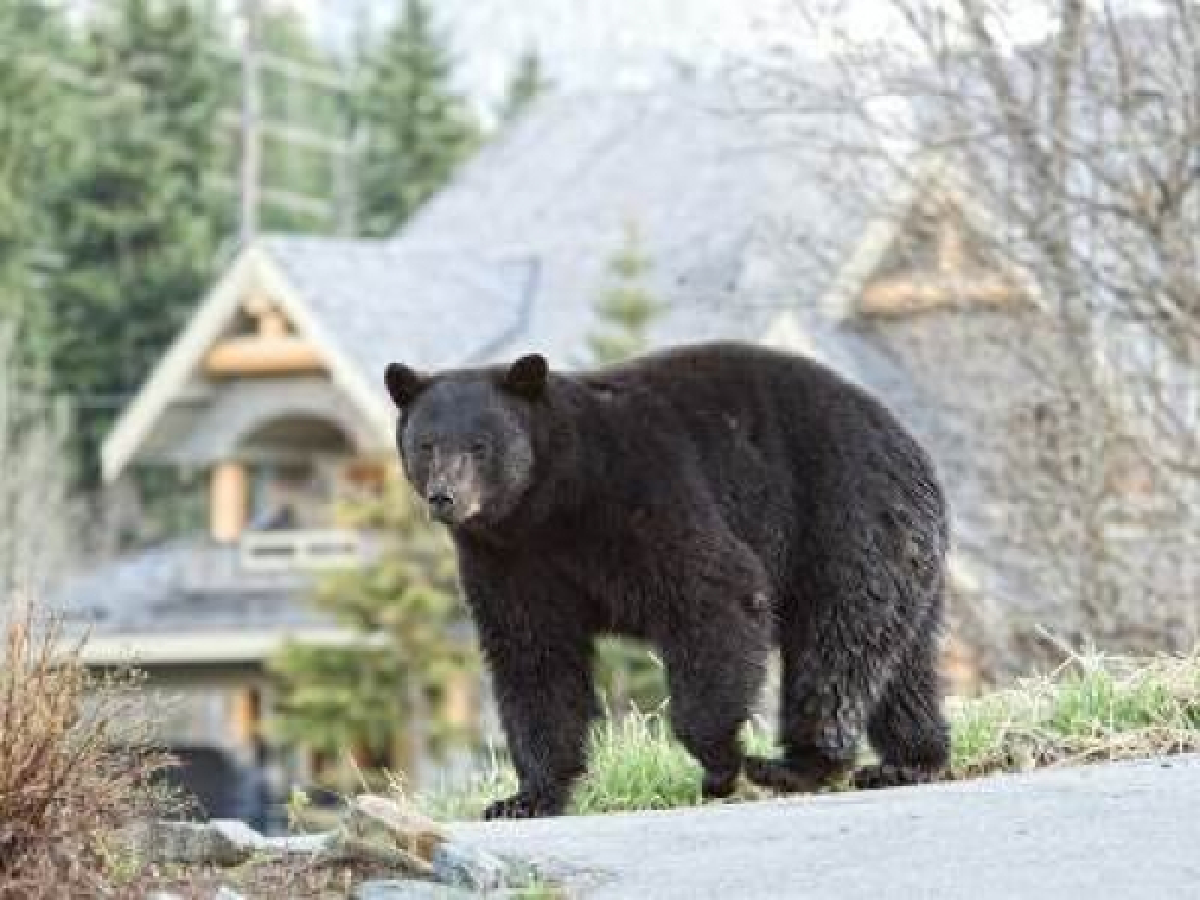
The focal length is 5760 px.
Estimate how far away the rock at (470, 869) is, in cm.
1468.0
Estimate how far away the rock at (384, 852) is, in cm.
1490.2
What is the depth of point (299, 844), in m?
15.61
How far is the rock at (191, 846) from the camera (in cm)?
1539.8
